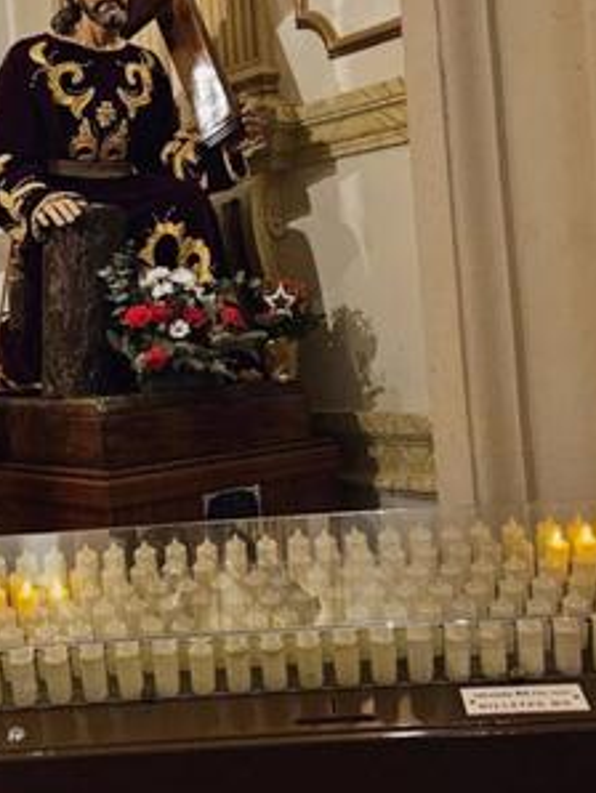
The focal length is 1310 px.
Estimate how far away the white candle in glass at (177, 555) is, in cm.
164.0
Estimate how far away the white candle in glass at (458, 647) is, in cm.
135.5
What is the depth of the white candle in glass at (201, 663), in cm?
135.0
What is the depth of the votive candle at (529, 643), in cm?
135.0
